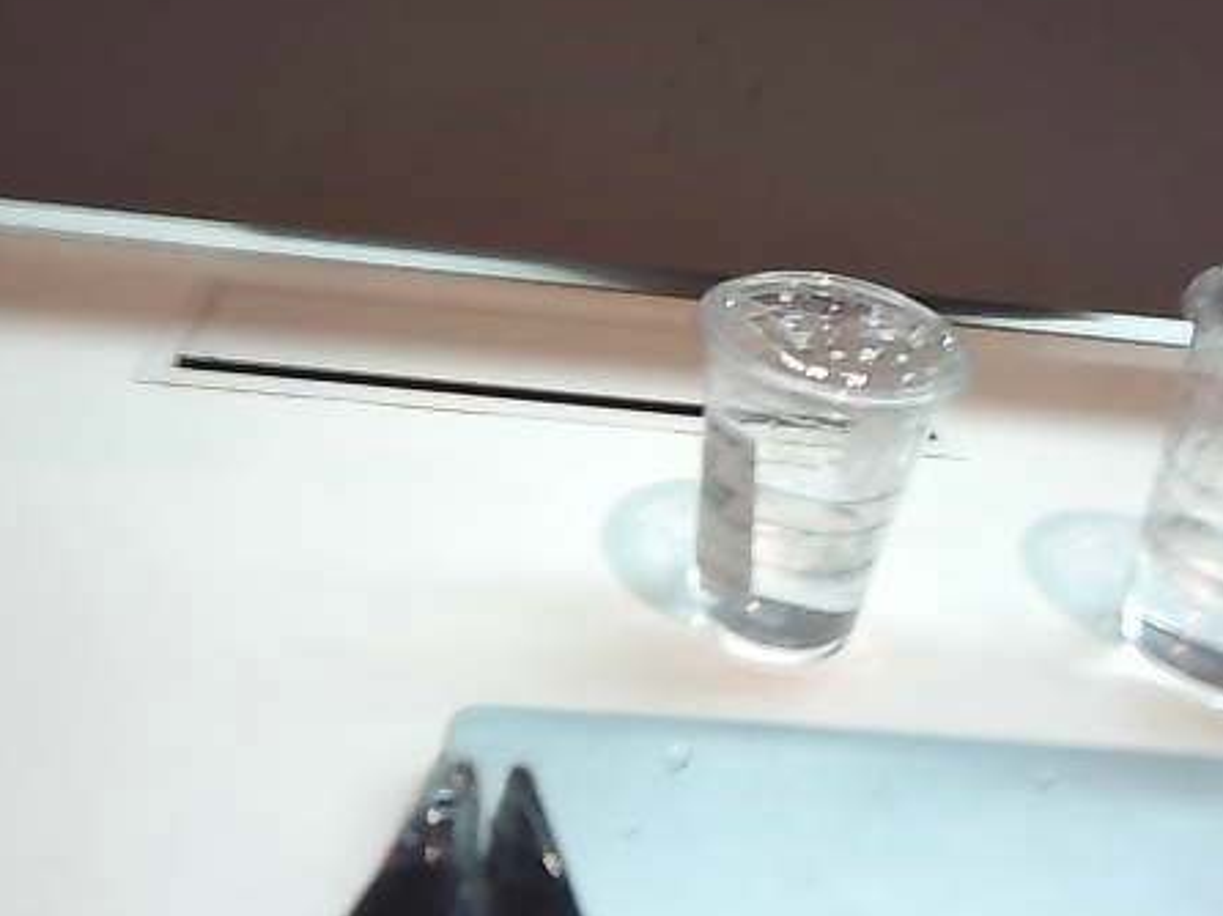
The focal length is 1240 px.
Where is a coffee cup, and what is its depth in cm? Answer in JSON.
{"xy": [821, 462], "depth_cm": 41.7}
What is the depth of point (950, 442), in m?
0.635
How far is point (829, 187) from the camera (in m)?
0.719
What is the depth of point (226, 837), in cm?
36.6
